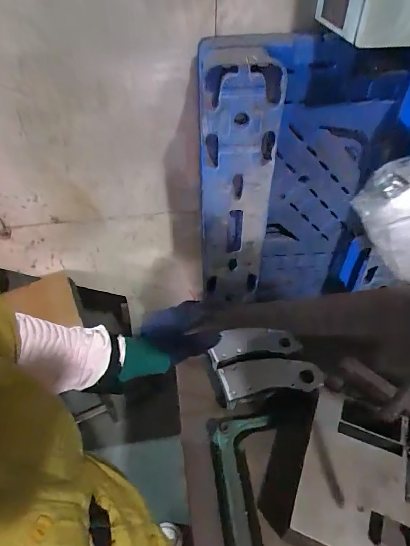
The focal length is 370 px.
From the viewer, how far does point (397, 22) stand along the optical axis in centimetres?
63.1

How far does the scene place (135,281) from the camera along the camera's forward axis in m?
1.168

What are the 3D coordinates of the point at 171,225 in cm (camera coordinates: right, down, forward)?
(-9.6, -13.7, 106.2)

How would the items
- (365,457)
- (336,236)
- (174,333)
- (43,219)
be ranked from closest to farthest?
(365,457) → (174,333) → (43,219) → (336,236)

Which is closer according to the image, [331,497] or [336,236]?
[331,497]

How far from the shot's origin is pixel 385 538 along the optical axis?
0.395 m

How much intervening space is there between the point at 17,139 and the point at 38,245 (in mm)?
294

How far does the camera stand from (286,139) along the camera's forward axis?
805 millimetres

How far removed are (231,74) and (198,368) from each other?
51.3 centimetres

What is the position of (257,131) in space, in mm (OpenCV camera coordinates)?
(96, -259, 683)

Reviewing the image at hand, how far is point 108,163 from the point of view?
2.909 ft

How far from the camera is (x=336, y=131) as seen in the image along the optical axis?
818mm

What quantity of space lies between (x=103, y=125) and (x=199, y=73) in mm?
264

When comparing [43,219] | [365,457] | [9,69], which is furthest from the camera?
[43,219]

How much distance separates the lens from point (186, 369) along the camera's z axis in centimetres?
69.2

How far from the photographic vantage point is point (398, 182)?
0.364ft

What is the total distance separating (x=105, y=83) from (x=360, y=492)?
2.706ft

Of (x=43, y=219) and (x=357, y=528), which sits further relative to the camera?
(x=43, y=219)

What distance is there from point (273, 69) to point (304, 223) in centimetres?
46.8

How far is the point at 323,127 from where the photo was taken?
0.807 m

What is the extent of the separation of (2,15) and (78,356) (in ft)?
1.907

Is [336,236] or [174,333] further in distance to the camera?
[336,236]

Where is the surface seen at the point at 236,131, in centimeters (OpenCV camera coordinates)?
(5.8, -25.8, 68.2)
